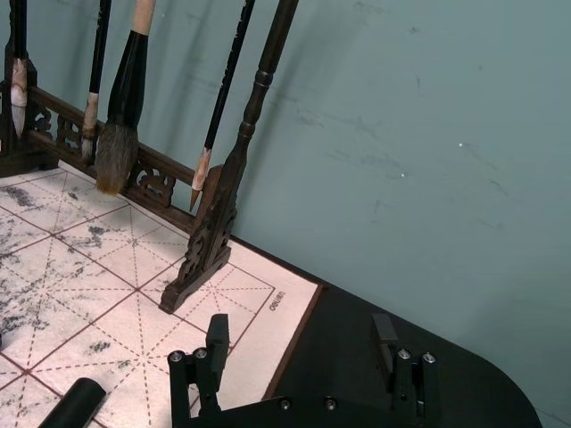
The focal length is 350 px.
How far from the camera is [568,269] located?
35.3 cm

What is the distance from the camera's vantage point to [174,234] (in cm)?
39.7

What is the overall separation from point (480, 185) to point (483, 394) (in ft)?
0.68

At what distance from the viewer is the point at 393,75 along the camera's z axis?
1.124 ft

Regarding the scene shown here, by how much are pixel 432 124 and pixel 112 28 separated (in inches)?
14.90

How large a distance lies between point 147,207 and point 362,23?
0.888 ft

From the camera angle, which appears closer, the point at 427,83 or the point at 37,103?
the point at 427,83

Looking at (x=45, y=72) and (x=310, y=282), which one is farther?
(x=45, y=72)

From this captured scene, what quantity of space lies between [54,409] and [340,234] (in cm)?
30.3

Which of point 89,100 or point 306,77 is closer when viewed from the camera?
point 89,100

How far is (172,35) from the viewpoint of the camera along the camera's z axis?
1.292ft

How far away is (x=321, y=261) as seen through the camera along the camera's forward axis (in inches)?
16.88

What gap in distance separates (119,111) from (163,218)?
0.10 meters

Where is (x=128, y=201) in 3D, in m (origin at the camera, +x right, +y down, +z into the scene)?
(-0.185, -0.014, 0.418)

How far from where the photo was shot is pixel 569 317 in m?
0.37

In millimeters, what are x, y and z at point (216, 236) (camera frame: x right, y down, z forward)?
(-59, 20, 312)

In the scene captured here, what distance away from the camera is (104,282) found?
11.96 inches

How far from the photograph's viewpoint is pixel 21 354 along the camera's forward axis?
0.755 feet

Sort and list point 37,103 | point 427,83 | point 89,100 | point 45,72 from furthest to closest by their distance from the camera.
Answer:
point 45,72 > point 37,103 > point 427,83 > point 89,100

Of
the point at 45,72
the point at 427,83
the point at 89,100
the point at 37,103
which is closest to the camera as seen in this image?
the point at 89,100

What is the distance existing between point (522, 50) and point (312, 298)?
30.7cm

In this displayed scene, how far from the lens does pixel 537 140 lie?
325mm

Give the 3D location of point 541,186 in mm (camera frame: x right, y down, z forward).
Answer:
(249, -26, 336)
